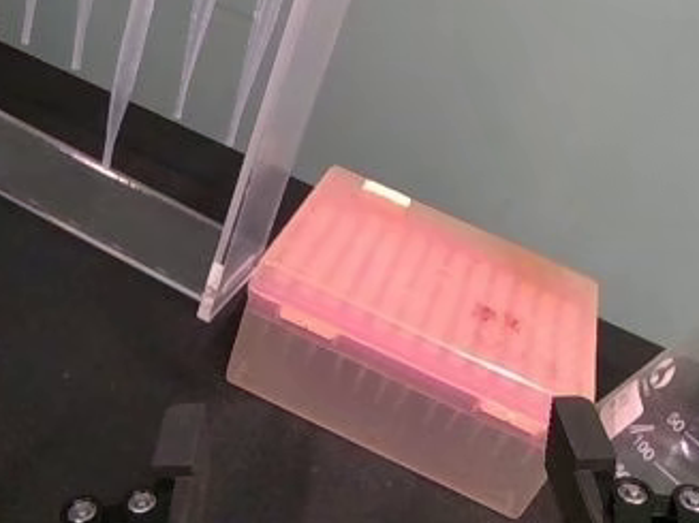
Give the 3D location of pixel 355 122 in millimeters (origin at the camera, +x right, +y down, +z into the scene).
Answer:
(5, -118, 709)

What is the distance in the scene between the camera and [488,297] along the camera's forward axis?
296 millimetres

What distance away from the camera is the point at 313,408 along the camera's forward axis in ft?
0.956

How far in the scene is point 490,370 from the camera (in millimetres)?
267

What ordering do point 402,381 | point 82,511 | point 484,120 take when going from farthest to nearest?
point 484,120 → point 402,381 → point 82,511

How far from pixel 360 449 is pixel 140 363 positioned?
0.080m

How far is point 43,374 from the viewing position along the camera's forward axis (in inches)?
10.79

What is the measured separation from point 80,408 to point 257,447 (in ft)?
0.190

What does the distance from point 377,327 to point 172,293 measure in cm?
9.3

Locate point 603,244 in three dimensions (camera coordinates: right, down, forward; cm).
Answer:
(20.7, -1.5, 69.9)

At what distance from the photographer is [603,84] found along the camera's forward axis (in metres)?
0.634

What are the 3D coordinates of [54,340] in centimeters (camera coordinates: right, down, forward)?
(-10.0, 2.7, 28.6)

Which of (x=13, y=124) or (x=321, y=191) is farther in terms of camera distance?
(x=13, y=124)

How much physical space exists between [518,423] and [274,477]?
7.8 centimetres

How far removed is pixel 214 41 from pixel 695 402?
20.96 inches

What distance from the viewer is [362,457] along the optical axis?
0.290 m

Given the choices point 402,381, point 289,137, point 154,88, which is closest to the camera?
point 402,381

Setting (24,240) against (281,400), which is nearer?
(281,400)

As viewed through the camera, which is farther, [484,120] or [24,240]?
[484,120]

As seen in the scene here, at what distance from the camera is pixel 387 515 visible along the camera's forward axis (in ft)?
0.907

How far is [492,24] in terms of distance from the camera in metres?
0.635

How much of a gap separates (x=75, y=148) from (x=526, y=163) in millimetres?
409

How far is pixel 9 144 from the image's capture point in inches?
13.93
